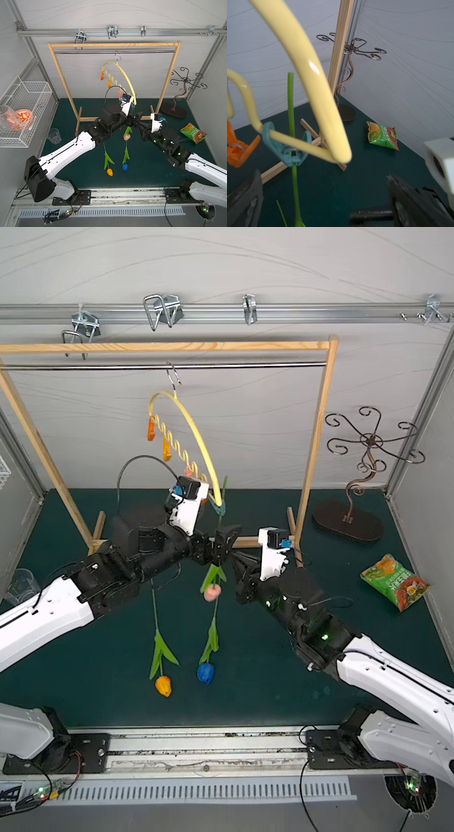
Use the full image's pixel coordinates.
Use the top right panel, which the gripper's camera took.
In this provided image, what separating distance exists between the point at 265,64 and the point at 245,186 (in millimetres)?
471

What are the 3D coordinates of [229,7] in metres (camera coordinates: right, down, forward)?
(-0.288, -0.259, 0.292)

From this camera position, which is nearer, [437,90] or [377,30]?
[437,90]

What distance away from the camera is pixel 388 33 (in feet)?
1.854

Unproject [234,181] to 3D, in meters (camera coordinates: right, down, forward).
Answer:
(-0.321, 0.191, 0.352)

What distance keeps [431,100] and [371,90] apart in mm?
263

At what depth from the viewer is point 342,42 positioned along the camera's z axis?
0.282 metres

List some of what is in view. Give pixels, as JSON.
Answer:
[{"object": "teal clothespin", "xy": [283, 149]}]

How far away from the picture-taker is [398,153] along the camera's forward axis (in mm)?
581

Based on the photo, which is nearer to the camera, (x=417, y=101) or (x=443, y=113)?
(x=443, y=113)

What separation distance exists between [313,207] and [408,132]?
0.515 meters

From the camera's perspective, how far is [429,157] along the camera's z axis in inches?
5.23

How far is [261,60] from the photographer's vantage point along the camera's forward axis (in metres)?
0.417

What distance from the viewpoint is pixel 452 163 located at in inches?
4.22

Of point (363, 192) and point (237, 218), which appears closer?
point (237, 218)

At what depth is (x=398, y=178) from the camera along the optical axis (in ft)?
0.306

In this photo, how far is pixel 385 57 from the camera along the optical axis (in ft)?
1.989

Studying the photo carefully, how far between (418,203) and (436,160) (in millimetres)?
68
